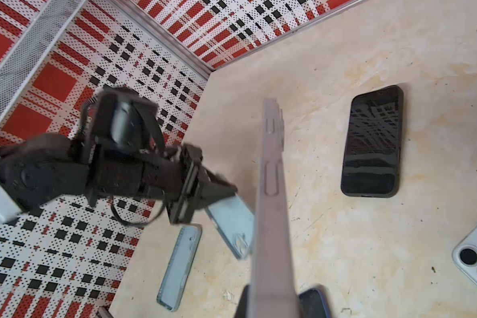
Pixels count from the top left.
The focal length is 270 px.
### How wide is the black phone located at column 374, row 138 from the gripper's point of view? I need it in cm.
~7.3 cm.

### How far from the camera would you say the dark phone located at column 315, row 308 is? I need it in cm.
~32.0 cm.

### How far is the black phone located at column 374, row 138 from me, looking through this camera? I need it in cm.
~36.4 cm.

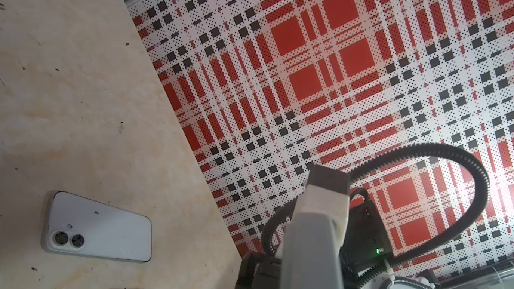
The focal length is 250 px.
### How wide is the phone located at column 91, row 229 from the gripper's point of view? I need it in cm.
~6.8 cm.

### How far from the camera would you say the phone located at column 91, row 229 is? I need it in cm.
~32.8 cm.

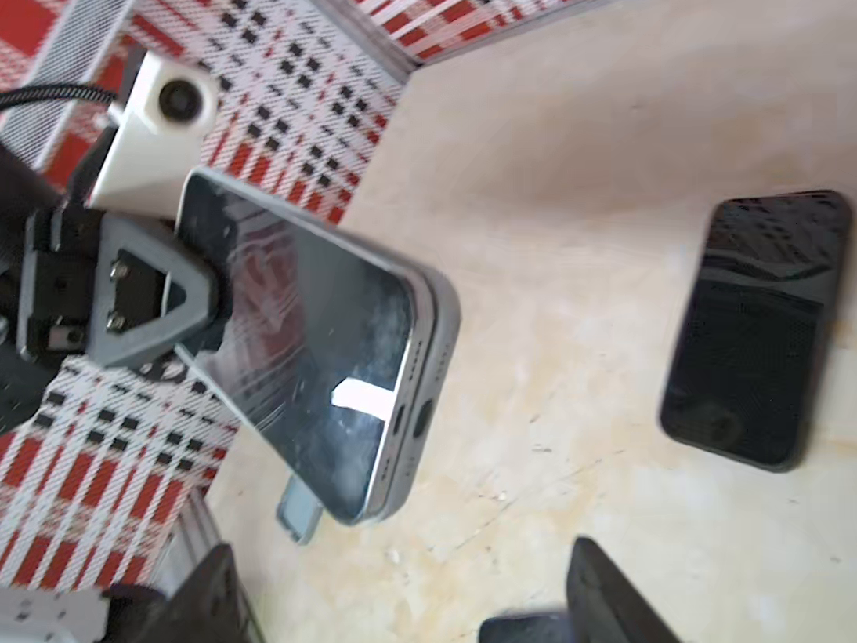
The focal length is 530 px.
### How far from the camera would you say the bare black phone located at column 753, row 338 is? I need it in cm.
~29.7 cm.

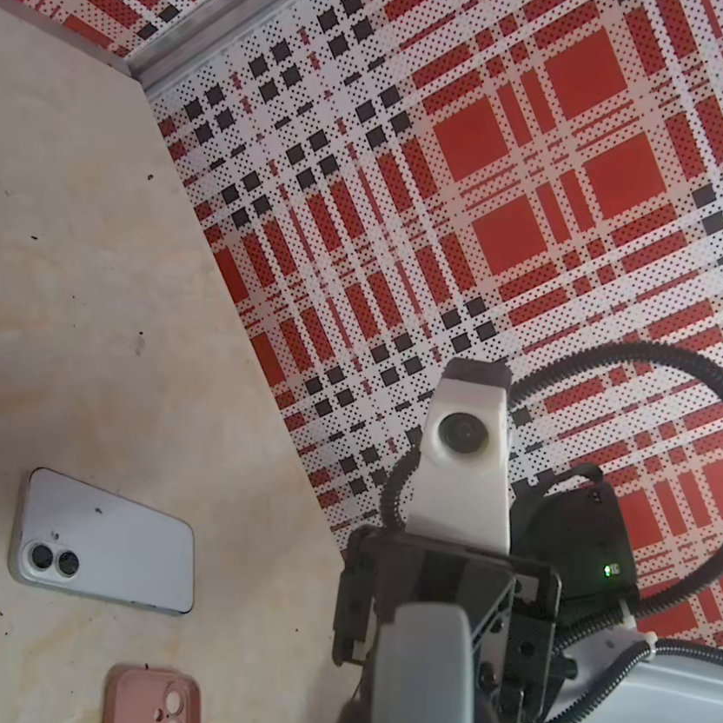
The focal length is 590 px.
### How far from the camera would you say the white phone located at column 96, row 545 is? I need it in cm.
~39.7 cm.

